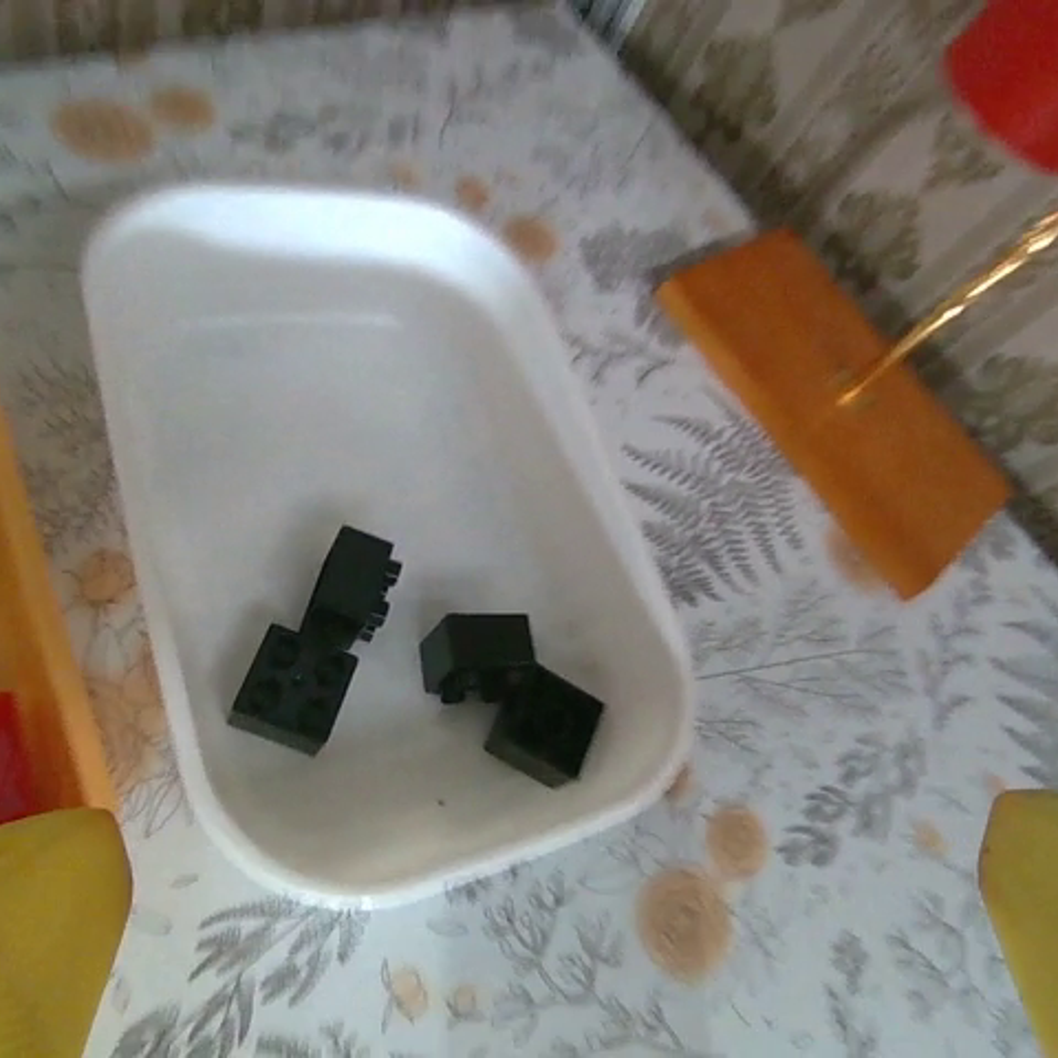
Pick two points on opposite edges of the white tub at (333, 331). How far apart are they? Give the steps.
Real size ≈ 16.2 cm
Edges: (140, 579), (613, 472)
Size in pixels = √((613 - 140)² + (579 - 472)²) = 485 px
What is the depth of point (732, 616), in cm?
39.5
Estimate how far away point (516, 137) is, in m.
0.489
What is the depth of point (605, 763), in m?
0.300
